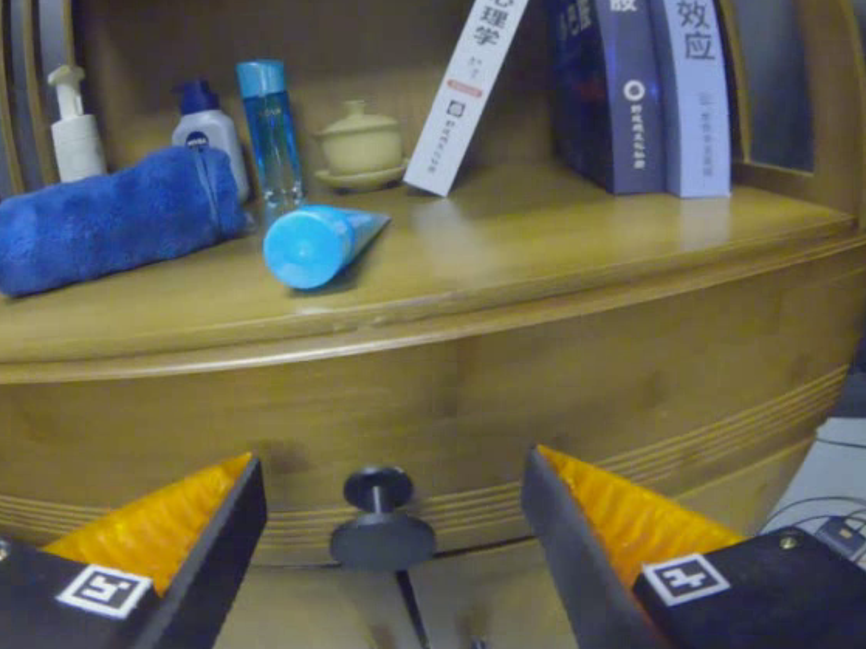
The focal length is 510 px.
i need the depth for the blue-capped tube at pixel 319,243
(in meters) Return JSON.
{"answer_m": 0.183}
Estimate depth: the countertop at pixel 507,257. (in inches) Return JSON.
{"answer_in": 8.1}
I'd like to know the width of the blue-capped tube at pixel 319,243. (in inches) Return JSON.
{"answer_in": 1.4}
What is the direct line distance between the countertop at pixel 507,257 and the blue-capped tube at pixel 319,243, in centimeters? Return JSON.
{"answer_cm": 7.8}
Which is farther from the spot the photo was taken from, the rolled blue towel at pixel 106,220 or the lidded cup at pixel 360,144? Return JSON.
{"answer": "lidded cup"}
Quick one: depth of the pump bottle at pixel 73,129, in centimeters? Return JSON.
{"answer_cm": 37.2}
